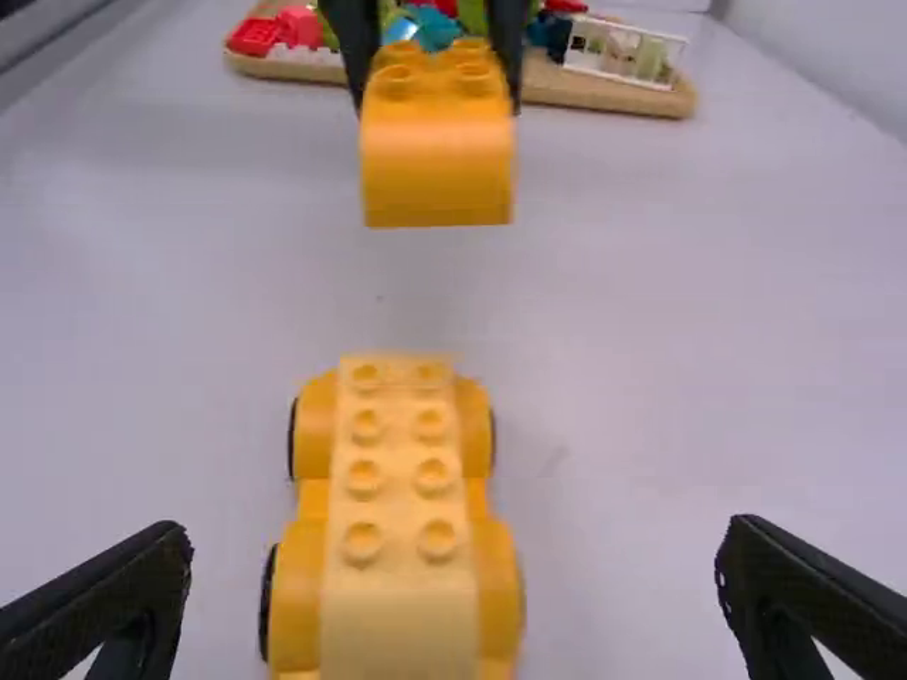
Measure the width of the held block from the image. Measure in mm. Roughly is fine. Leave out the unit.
33
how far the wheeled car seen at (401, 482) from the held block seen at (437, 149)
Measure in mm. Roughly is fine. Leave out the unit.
75
